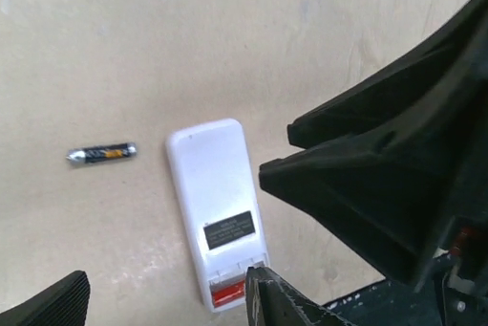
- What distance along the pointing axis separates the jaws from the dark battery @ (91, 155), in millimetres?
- About 117 mm along the axis.
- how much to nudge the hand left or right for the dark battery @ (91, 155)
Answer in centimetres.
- Looks like 5.7 cm to the left.
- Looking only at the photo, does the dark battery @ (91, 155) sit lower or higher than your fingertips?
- In the photo, the dark battery @ (91, 155) appears higher than the fingertips.
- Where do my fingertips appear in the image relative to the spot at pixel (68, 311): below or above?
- In the image, the fingertips are above the spot at pixel (68, 311).
